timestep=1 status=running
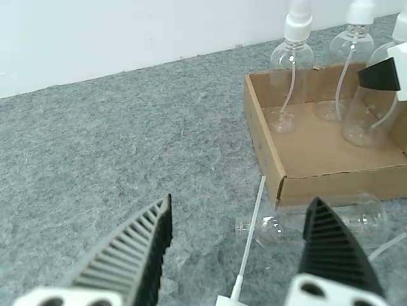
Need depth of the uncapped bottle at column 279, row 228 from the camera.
Close to 264 mm.
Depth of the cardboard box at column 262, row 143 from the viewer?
Close to 297 mm.
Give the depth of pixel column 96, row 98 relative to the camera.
Somewhere near 453 mm.
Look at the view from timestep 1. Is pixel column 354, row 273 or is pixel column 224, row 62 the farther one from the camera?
That would be pixel column 224, row 62.
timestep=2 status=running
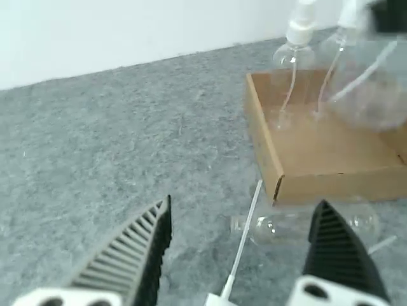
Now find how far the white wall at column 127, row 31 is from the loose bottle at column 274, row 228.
Looks like 396 mm.
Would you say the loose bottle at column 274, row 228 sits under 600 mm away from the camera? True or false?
true
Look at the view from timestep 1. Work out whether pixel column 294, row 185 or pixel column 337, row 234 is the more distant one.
Pixel column 294, row 185 is further away.
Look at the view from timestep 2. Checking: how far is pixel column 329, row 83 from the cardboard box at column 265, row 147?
~139 mm
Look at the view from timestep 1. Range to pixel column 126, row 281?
About 82 mm from the camera.
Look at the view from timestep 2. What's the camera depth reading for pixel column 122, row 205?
It's about 312 mm away.
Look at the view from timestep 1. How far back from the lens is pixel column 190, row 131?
Depth: 381 mm.
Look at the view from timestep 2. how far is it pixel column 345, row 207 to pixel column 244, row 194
98 mm or so.
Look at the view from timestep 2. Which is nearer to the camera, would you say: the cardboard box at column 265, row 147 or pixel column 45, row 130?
That would be the cardboard box at column 265, row 147.
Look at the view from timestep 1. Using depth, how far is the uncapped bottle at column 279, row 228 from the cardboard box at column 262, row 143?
Estimated: 86 mm.
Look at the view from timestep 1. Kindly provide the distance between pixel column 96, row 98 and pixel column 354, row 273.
approx 444 mm
